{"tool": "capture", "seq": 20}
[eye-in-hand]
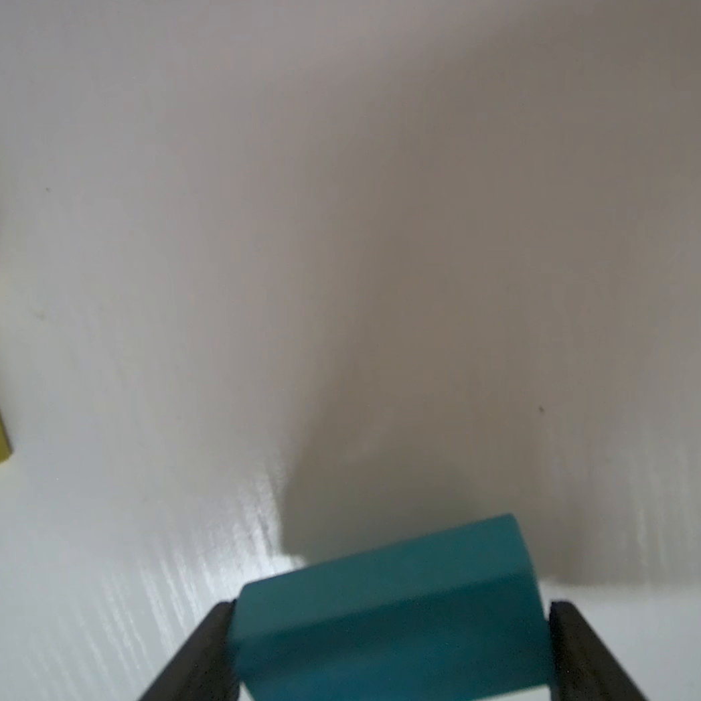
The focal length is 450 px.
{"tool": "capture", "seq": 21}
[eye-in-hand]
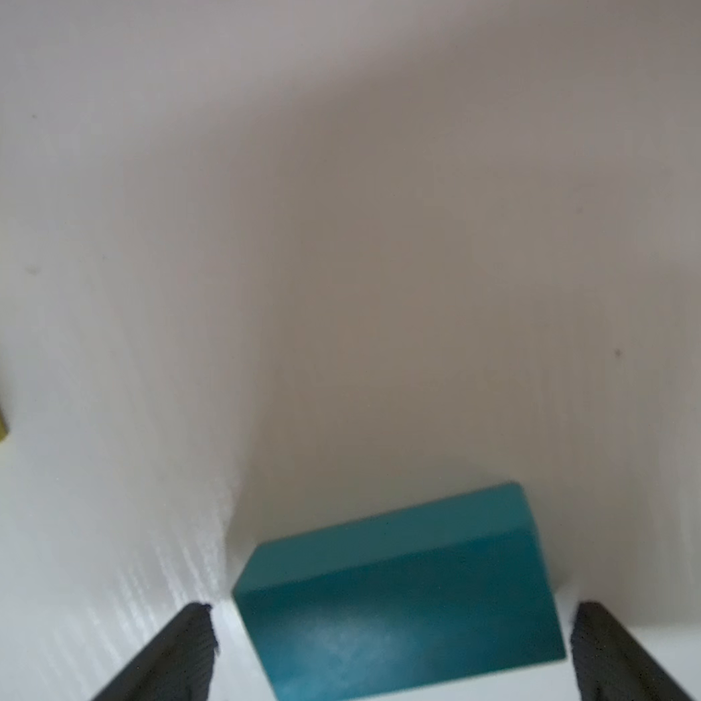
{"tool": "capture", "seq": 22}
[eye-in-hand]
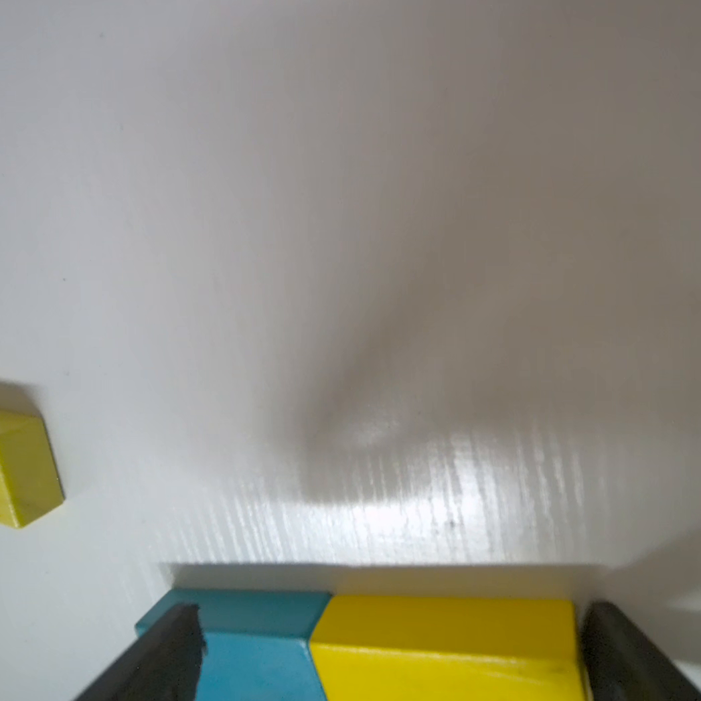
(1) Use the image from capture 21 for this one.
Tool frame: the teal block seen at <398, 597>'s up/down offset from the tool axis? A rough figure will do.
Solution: Target offset 16 millimetres up.
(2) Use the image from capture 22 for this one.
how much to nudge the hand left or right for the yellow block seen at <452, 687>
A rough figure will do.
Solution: My estimate is 14 millimetres right.
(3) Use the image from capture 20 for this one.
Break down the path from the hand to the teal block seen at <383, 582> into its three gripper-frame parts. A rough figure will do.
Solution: Head 1 millimetre left, 16 millimetres up and 1 millimetre back.
